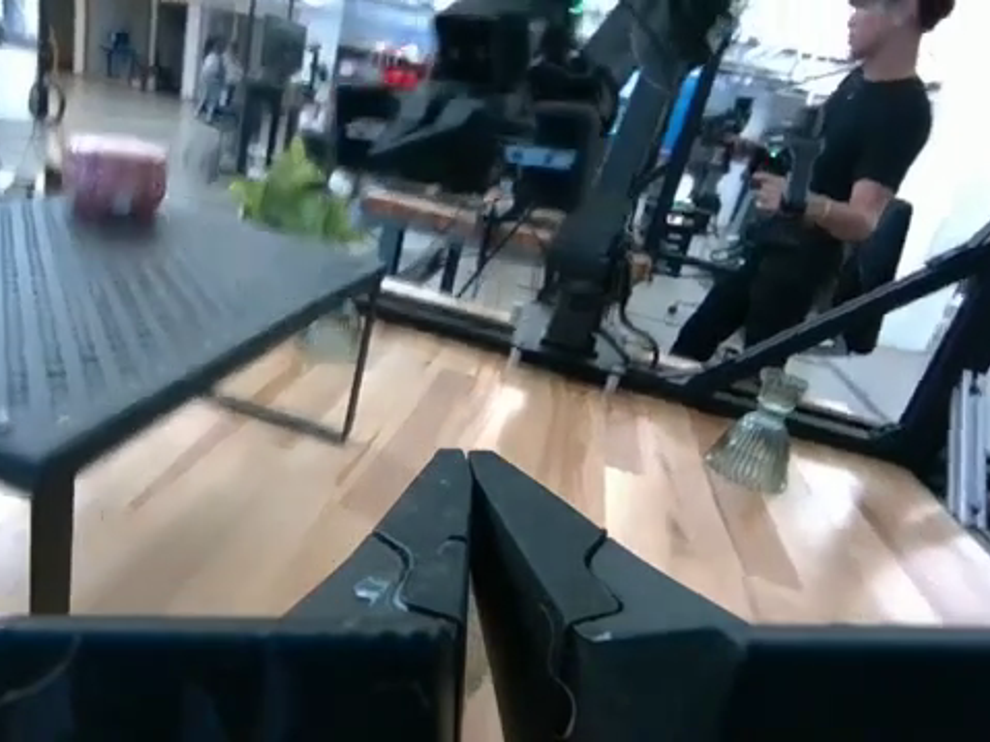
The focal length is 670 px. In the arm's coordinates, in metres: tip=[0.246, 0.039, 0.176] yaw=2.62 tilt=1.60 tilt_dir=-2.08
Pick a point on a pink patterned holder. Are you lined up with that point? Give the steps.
Pink patterned holder: at (114, 164)
Where the gripper would land if lowered straight down: below the image
Offset right in the image ≈ -0.197 m
Offset up in the image ≈ 0.327 m
Image right, in the arm's axes = (cos(yaw), sin(yaw)) = (cos(2.62), sin(2.62)) = (-0.867, 0.498)
Image up, in the arm's axes = (-sin(yaw), cos(yaw)) = (-0.498, -0.867)
Move = offset right · image right + offset up · image up = -0.197 · (-0.867, 0.498) + 0.327 · (-0.498, -0.867) = (0.008, -0.382) m
Goal = tip + move = (0.246, 0.039) + (0.008, -0.382) = (0.254, -0.343) m
Length of the move = √(0.008² + (-0.382)²) = 0.382 m
Lined up (within 0.02 m)? 0.382 ≥ 0.02, so no
